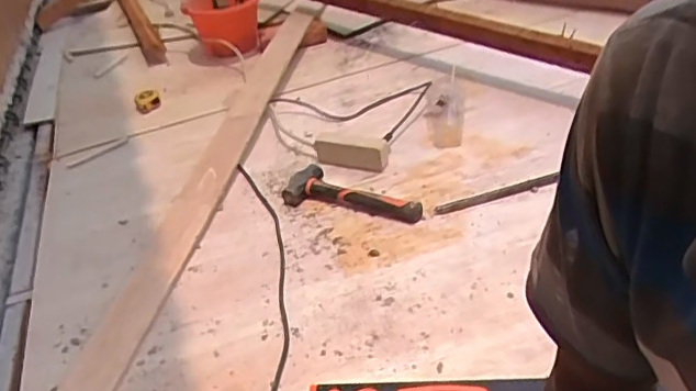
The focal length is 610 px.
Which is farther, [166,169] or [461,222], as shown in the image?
[166,169]

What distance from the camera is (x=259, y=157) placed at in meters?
1.322

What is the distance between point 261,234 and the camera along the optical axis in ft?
3.690

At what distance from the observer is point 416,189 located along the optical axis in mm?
1198

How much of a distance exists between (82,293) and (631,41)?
989 mm

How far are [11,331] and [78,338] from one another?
0.126 metres

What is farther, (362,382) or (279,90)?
(279,90)

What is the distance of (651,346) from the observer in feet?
1.028

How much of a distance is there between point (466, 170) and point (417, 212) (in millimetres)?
191

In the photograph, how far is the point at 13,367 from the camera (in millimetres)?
945

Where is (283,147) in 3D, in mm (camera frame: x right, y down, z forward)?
(-142, -106, 1362)

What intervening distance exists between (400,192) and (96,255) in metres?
0.580

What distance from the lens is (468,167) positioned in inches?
48.92

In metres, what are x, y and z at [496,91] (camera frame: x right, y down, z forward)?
(0.356, -0.248, 1.468)

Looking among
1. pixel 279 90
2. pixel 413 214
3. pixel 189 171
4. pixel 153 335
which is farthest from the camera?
pixel 279 90

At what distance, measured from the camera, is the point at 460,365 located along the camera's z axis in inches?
33.89

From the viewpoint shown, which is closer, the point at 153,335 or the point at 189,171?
the point at 153,335

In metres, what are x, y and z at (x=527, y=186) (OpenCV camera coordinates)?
(0.337, -0.018, 1.154)

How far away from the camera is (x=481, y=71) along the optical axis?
1.613m

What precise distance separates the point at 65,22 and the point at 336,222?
0.998 m

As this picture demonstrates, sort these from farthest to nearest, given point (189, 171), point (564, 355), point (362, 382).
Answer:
point (189, 171), point (362, 382), point (564, 355)

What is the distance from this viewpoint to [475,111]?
4.607ft

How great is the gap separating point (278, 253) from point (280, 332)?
0.618 ft
